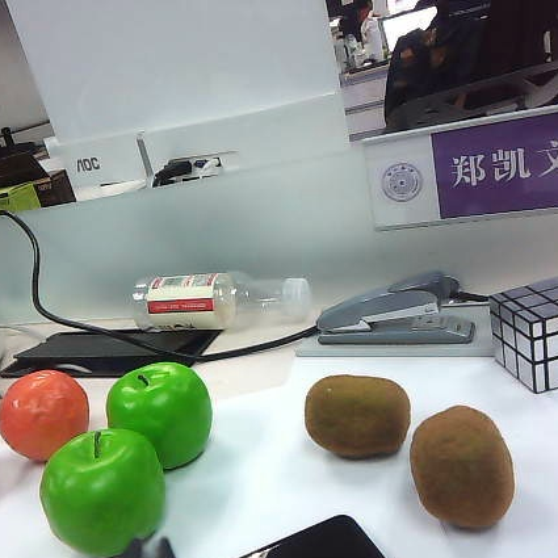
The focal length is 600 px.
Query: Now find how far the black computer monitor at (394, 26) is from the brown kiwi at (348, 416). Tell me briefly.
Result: Somewhere around 147.4 in.
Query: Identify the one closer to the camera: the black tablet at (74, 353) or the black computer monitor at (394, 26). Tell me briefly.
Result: Should be the black tablet.
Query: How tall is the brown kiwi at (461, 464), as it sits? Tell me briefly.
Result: I'd say 2.3 in.
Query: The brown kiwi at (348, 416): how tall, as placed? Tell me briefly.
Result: I'd say 2.0 in.
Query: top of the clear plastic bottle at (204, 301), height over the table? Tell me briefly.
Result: Its top is 2.2 in up.
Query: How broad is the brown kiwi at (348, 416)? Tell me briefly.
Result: Just about 2.7 in.
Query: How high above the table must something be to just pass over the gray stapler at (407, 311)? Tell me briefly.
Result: It reaches 2.1 in.
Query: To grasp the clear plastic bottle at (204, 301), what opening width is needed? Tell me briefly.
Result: Something like 2.4 in.
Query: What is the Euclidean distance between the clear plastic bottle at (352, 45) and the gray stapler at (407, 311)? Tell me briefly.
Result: I get 139.9 in.
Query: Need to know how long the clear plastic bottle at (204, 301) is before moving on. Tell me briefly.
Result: 8.1 in end to end.
